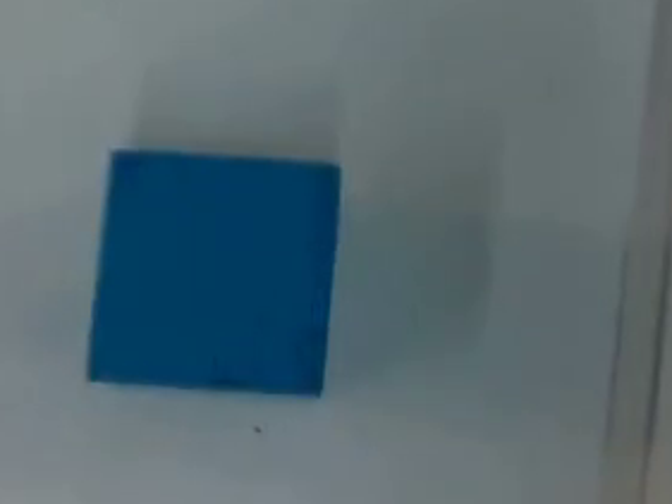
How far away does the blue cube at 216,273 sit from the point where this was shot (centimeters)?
30
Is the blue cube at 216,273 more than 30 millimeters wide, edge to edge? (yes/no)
Yes.
